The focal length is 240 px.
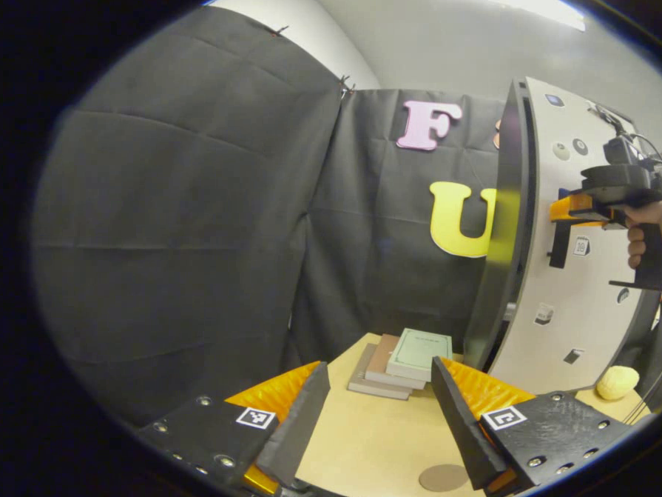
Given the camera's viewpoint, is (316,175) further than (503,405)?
Yes

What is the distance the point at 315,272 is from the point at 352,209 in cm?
34.7

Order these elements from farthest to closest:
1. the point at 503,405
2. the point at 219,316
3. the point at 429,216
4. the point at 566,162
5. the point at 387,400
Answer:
1. the point at 429,216
2. the point at 219,316
3. the point at 387,400
4. the point at 566,162
5. the point at 503,405

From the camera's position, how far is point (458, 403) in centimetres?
7.7

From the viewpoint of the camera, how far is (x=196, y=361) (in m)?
0.674

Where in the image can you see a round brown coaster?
(442, 477)

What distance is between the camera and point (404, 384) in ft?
1.702

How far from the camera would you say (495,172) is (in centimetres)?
75.9

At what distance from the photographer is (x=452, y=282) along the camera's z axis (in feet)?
2.650

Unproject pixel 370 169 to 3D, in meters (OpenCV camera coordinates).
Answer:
(0.168, -0.401, 0.999)

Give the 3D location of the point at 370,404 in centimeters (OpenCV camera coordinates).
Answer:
(7.8, 46.6, 48.8)

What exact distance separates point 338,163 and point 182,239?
0.762m

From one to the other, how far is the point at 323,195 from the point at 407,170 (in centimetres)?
39.2

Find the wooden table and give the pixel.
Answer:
[367, 442]

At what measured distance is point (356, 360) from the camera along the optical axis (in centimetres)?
71.7

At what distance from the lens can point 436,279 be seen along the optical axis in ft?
2.746

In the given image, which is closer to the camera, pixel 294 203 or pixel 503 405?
pixel 503 405

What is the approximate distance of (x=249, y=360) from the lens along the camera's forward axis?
86.0 cm

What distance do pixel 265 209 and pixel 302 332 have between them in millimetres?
676
